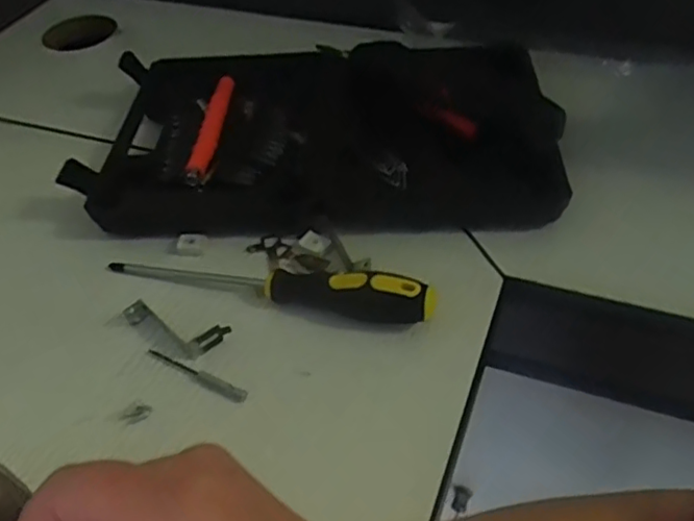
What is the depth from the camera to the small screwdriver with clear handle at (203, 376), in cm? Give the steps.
Edges: (147, 352), (245, 399)
Actual size parallel to the image plane ≈ 6.4 cm
Apparent size = √((245 - 147)² + (399 - 352)²) = 109 px
Focal length ≈ 650 px
Depth = focal length × actual size / apparent size = 650 × 6.4 / 109 = 38.2 cm
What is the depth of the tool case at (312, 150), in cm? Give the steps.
Edges: (55, 179), (566, 169)
Actual size parallel to the image plane ≈ 40.3 cm
Apparent size = √((566 - 55)² + (179 - 169)²) = 511 px
Depth = focal length × actual size / apparent size = 650 × 40.3 / 511 = 51.3 cm
